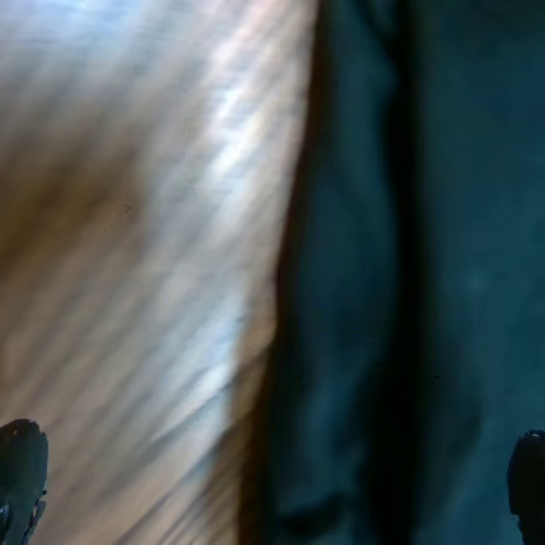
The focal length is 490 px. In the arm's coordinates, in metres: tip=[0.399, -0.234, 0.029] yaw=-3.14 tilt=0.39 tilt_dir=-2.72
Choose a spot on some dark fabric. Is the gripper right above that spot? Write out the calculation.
Dark fabric: at (520, 288)
Going straight down, the gripper lands at: (228, 366)
Error right in the image ≈ 0.079 m
Error up in the image ≈ 0.018 m
Image right, in the arm's axes = (cos(yaw), sin(yaw)) = (cos(-3.14), sin(-3.14)) = (-1.000, -0.002)
Image up, in the arm's axes = (-sin(yaw), cos(yaw)) = (0.002, -1.000)
Move = error right × image right + error up × image up = 0.079 × (-1.000, -0.002) + 0.018 × (0.002, -1.000) = (-0.079, -0.018) m
New position = tip + move = (0.399, -0.234) + (-0.079, -0.018) = (0.320, -0.252) m
Length of the move = √((-0.079)² + (-0.018)²) = 0.081 m
Lined up (within 0.02 m)? 0.081 ≥ 0.02, so no
